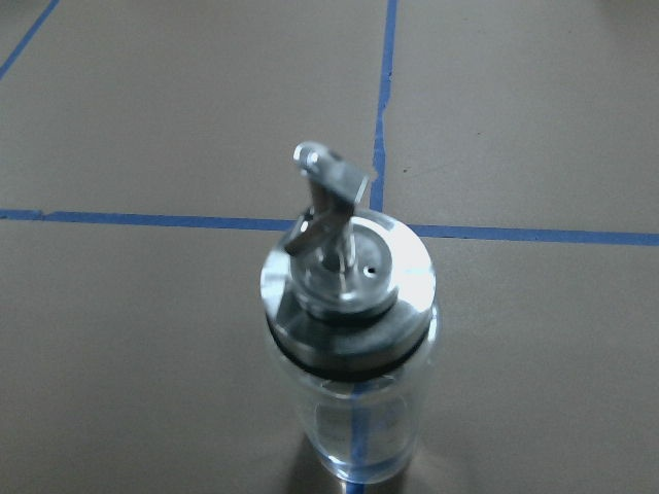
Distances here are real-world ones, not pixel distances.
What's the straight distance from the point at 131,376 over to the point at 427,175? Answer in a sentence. A string stretched from the point at 131,376 to the point at 427,175 would measure 0.255 m.
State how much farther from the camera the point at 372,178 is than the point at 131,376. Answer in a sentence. The front-to-back separation from the point at 131,376 back to the point at 372,178 is 0.074 m.
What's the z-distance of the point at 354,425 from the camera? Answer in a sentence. The depth of the point at 354,425 is 0.181 m.
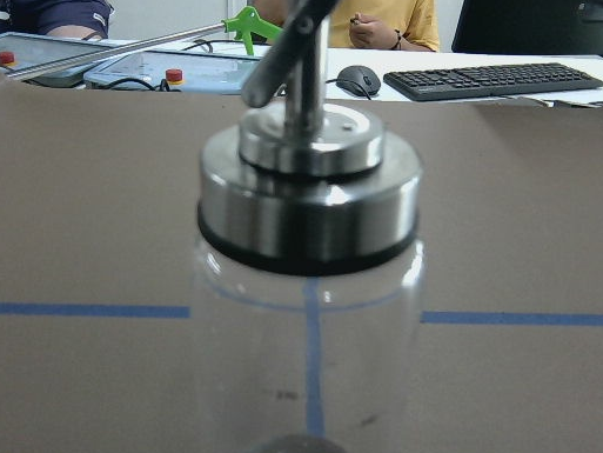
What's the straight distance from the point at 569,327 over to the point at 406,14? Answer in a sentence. A string stretched from the point at 569,327 to the point at 406,14 would measure 1.394 m.
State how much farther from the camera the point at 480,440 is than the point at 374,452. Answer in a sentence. The front-to-back separation from the point at 374,452 back to the point at 480,440 is 0.056 m.
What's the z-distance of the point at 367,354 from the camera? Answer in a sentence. The depth of the point at 367,354 is 0.174 m.
